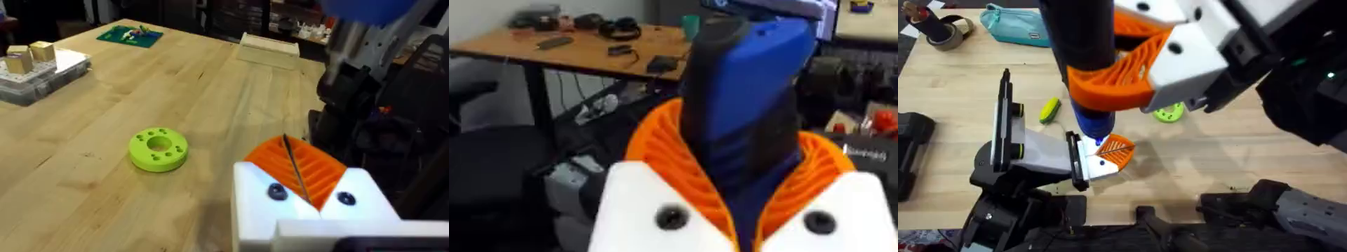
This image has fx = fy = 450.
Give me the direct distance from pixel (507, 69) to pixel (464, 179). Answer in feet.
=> 3.4
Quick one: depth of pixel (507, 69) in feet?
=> 8.3
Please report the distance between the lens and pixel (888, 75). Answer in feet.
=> 9.0
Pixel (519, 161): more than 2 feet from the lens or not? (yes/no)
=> Yes.
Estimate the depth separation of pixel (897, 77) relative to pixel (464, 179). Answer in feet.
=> 3.1
